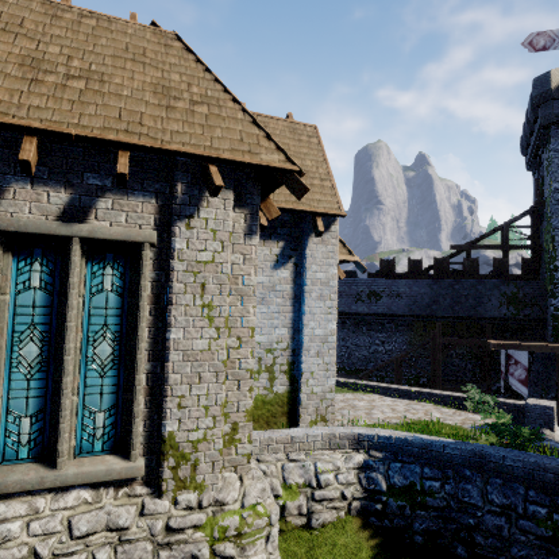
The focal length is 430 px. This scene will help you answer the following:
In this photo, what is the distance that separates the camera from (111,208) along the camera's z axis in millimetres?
7259

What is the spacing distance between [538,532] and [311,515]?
13.9 feet

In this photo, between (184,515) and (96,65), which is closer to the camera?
(184,515)

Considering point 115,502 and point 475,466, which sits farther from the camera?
point 475,466

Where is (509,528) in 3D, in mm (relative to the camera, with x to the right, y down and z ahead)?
(4333, 4676, 7778)

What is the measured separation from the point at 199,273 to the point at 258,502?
410 cm

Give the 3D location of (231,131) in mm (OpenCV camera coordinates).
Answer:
(-834, -2668, 7884)

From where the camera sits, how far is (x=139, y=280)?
733 centimetres

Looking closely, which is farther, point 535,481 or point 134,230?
point 535,481

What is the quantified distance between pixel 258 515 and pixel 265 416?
3.59 m

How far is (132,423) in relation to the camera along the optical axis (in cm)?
715

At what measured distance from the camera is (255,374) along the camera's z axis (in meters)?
11.0

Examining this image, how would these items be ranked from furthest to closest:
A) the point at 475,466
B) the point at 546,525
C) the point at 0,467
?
the point at 475,466 → the point at 546,525 → the point at 0,467

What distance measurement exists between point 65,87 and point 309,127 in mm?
7726

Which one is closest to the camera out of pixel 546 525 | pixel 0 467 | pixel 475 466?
pixel 0 467

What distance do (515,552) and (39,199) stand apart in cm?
1014

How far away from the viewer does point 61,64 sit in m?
7.56

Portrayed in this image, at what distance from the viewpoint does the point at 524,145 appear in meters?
33.7

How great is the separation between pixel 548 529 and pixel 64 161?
34.0 ft

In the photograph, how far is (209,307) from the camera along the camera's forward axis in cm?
749

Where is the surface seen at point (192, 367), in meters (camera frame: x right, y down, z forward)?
(-1.42, 1.47, 7.36)

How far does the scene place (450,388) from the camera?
26496 mm

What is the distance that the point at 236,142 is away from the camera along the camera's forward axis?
7.75m
